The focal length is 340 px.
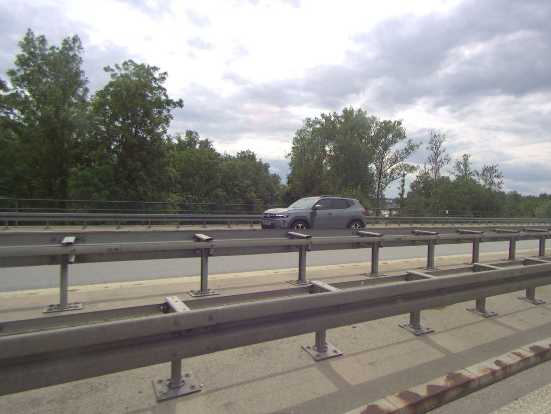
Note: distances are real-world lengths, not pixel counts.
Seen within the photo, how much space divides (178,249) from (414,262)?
4.19m

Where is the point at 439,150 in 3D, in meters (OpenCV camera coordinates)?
(36.64, -12.08, 75.10)

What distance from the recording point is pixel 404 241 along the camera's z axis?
6002 millimetres

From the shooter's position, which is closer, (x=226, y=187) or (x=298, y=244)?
(x=298, y=244)

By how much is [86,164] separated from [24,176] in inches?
163

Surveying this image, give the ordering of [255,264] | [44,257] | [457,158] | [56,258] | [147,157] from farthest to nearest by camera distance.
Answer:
[457,158] → [147,157] → [255,264] → [44,257] → [56,258]

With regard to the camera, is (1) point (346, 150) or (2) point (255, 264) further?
(1) point (346, 150)

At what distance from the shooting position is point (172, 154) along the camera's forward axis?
88.2 feet

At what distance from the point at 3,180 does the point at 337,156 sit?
2192 inches

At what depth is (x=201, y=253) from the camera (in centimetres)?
374

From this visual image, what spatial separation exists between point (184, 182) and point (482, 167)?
60.8 metres

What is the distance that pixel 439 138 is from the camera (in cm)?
7353

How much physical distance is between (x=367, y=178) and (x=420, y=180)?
18.2 meters

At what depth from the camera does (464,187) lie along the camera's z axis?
191 feet

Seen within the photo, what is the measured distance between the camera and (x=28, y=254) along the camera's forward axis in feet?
10.6

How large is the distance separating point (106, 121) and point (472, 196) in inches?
2681

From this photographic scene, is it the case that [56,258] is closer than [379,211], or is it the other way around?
[56,258]

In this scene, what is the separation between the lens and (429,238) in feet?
18.8

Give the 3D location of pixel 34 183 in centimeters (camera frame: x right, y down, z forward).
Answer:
(-2243, -213, 3201)

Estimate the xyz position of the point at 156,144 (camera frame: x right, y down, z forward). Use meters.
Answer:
(-8.09, -4.09, 23.25)

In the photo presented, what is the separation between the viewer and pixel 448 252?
26.8ft

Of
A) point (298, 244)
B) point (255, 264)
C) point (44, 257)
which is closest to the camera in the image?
point (44, 257)

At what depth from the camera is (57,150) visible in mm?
24382
